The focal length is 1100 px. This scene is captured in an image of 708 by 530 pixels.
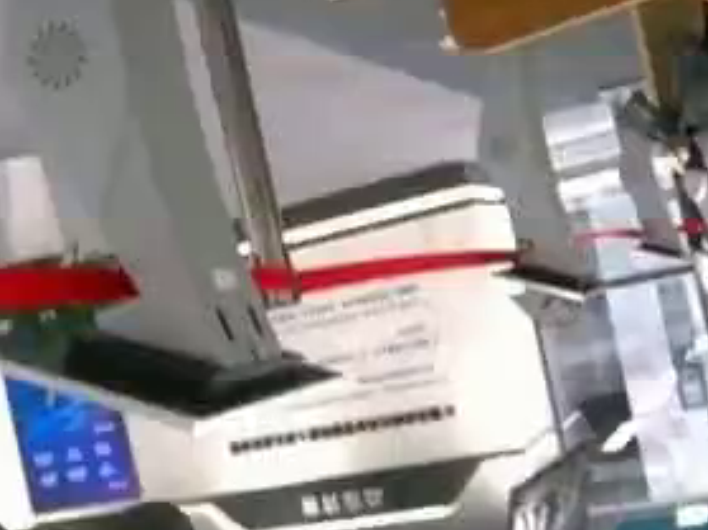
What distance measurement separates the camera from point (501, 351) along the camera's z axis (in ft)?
22.315

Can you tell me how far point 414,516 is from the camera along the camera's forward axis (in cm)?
699.0

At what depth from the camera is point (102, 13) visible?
57.50 inches

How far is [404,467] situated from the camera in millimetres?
7009

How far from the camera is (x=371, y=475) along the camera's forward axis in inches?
278.74

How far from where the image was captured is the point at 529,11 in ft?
0.987

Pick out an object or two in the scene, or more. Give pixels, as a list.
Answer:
- blue screen (74, 439)
